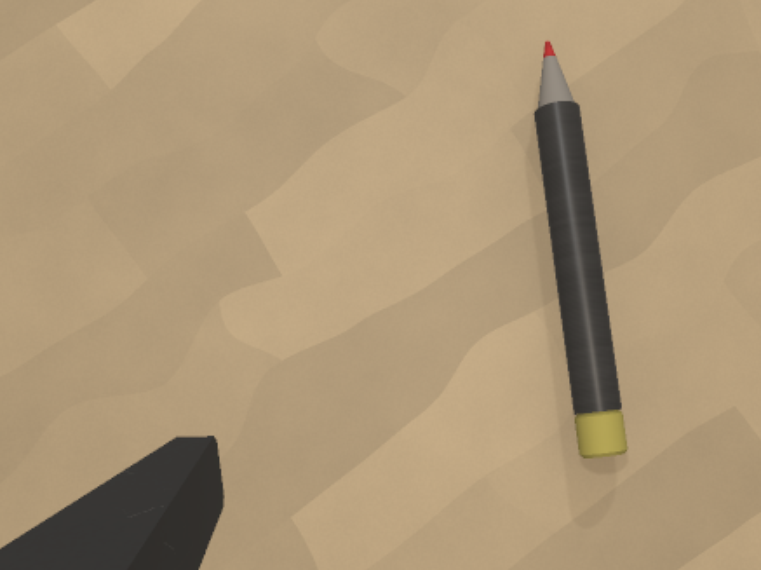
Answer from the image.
How much farther forward along the gripper's axis is the marker than the fingertips? Round it.
Answer:
4 inches
With depth held fixed, what translation aligns the gripper with the marker? Round it.
Answer:
1 inch right, 0 inches up
How big is the sideways gap from the hand to the spot at pixel (272, 140), and which way? Round it.
Answer:
2 inches left
Verify: TCP axis passes within 2 inches of the spot at pixel (25, 291).
Answer:
no
Does pointing the jaws straight at the spot at pixel (272, 140) require an upward or a downward shift in the gripper camera image?
Answer:
up
Say the depth of the spot at pixel (25, 291). Round it.
Answer:
9 inches
